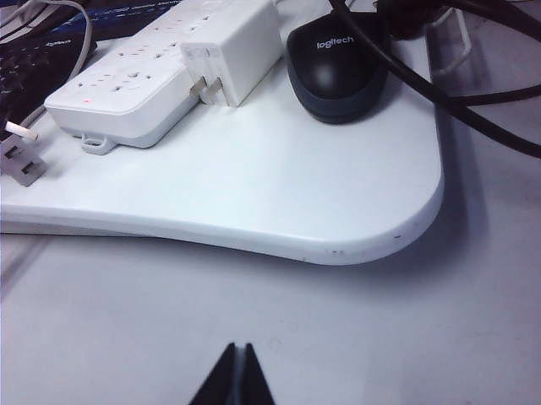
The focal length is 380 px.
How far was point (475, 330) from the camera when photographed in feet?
0.594

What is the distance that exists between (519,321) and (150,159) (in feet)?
0.702

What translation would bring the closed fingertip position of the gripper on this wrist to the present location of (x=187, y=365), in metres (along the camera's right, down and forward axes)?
(-0.035, 0.045, 0.097)

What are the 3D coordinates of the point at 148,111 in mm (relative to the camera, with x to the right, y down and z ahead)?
(-77, -54, 233)

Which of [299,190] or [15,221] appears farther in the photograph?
[15,221]

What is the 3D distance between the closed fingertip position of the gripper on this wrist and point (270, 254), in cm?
8.2

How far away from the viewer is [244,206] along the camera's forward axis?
0.621 feet

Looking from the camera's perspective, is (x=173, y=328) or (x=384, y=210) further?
(x=173, y=328)

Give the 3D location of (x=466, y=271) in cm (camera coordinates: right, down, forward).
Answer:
(10.0, 3.7, 20.2)

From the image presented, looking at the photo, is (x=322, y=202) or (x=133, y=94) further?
(x=133, y=94)

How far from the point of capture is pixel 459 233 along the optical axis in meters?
0.218

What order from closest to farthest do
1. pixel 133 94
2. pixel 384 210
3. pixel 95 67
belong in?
pixel 384 210 → pixel 133 94 → pixel 95 67

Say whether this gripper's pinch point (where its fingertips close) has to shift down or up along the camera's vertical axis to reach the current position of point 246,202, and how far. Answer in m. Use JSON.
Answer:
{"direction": "up", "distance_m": 0.037}

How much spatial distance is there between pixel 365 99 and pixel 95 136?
17.0 centimetres

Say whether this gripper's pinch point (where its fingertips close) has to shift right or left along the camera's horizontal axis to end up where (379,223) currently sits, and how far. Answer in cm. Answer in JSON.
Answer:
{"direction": "right", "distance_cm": 5.4}

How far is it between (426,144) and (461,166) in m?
0.076

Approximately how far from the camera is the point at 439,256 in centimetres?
21.1

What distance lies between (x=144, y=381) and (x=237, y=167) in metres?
0.118

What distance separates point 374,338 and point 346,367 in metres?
0.020

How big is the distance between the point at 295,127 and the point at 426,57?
0.098m

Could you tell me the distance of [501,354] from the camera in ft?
0.562

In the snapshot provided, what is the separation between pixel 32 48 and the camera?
371 mm

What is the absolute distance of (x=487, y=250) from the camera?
0.208 metres

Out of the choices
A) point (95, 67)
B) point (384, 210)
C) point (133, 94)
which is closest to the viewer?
point (384, 210)

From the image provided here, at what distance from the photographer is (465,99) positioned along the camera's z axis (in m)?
0.287

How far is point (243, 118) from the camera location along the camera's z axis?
0.245 meters

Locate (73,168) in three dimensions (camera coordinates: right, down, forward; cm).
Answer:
(-12.9, -2.1, 24.7)
